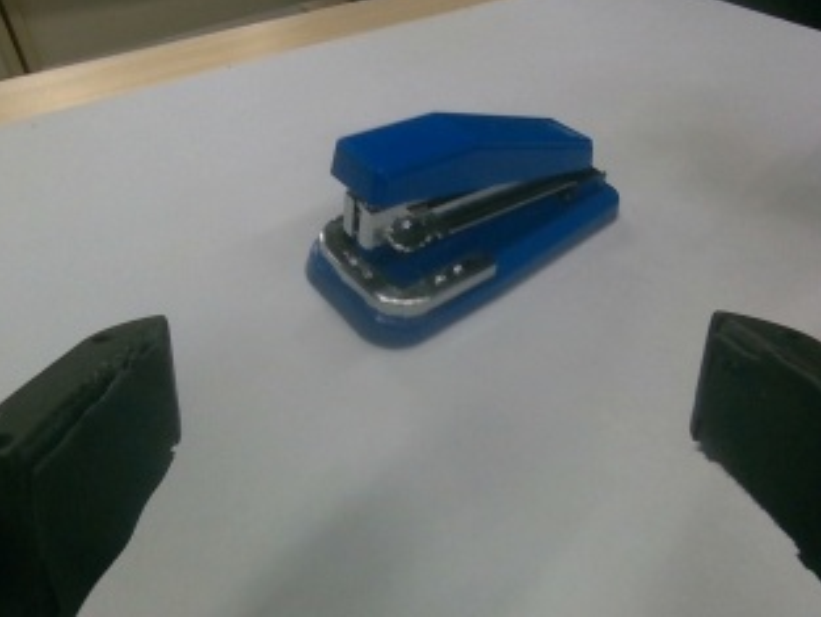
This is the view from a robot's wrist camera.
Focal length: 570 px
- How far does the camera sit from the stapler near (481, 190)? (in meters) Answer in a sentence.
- In camera coordinates, the stapler near (481, 190) has a depth of 0.199 meters.
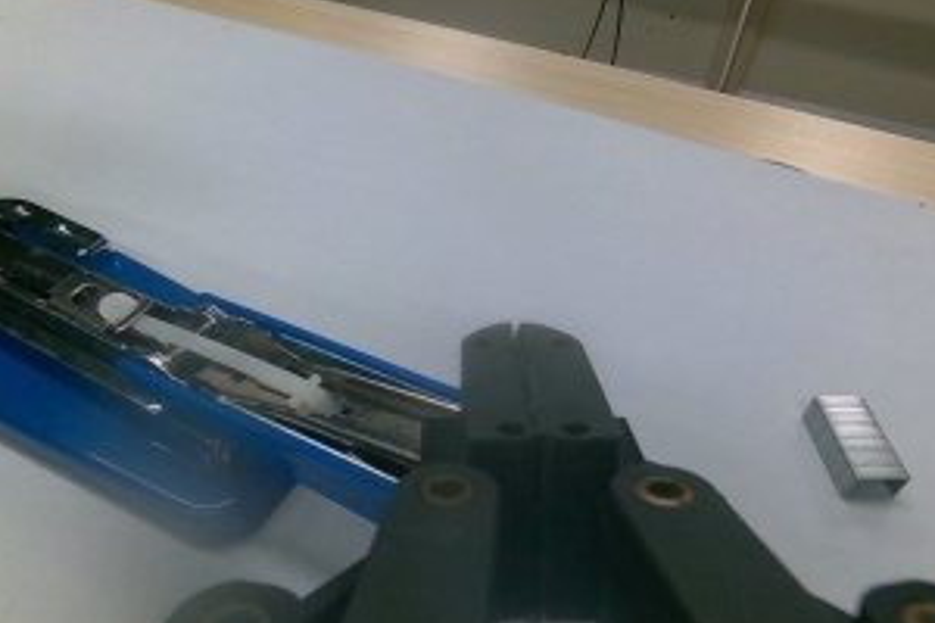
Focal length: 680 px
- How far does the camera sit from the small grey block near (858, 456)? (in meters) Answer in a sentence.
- In camera coordinates, the small grey block near (858, 456) has a depth of 0.154 meters.
